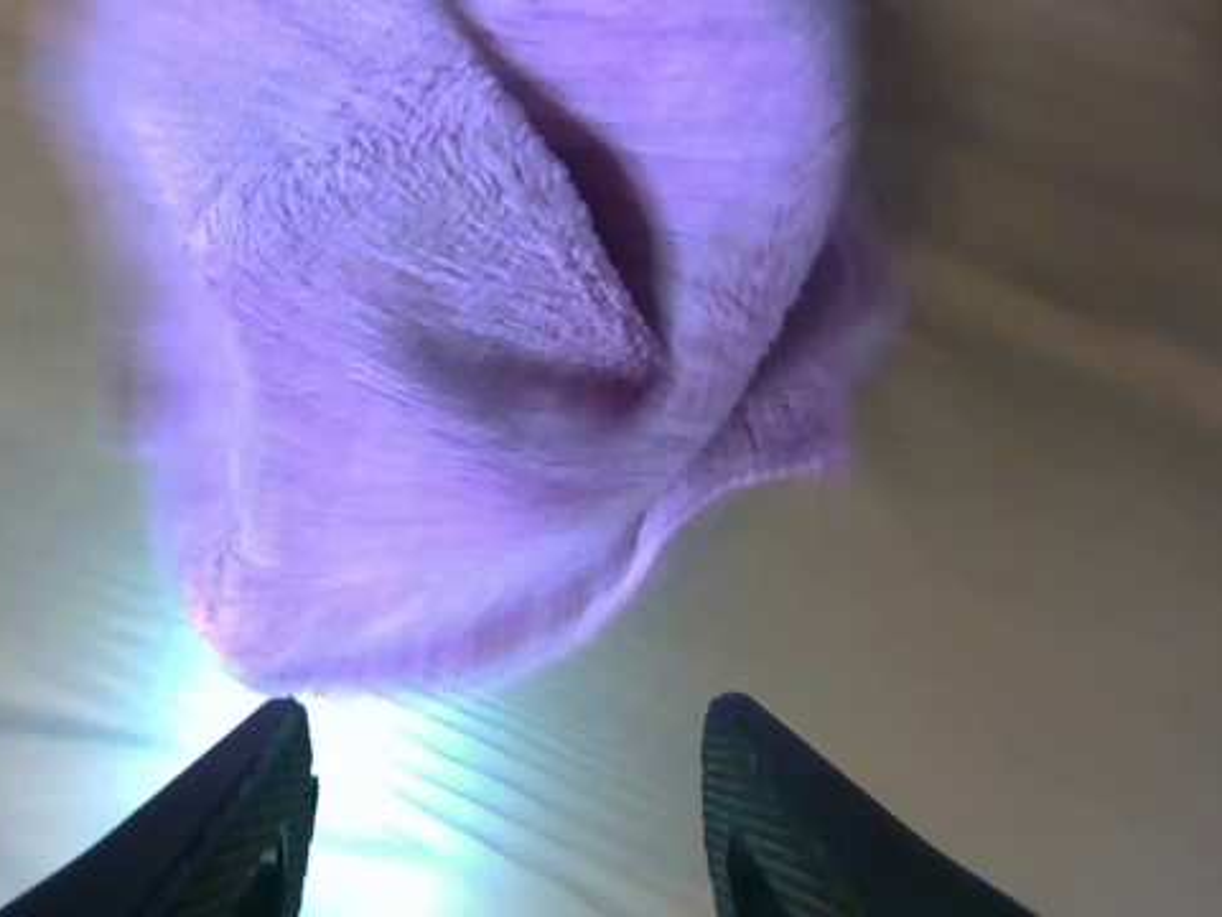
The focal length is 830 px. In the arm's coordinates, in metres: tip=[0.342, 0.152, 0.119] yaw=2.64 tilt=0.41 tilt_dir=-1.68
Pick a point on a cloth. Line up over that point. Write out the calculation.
Cloth: pixel (484, 233)
Where the gripper would land: (577, 560)
Gap right in the picture ~ -0.024 m
Gap up in the picture ~ 0.086 m
Picture right, in the arm's axes = (cos(yaw), sin(yaw)) = (cos(2.64), sin(2.64)) = (-0.877, 0.481)
Picture up, in the arm's axes = (-sin(yaw), cos(yaw)) = (-0.481, -0.877)
Move = gap right * picture right + gap up * picture up = -0.024 * (-0.877, 0.481) + 0.086 * (-0.481, -0.877) = (-0.020, -0.087) m
New position = tip + move = (0.342, 0.152) + (-0.020, -0.087) = (0.322, 0.065) m
Distance to move = sqrt((-0.020)**2 + (-0.087)**2) = 0.089 m
Lined up already (within 0.02 m)? 0.089 >= 0.02, so no
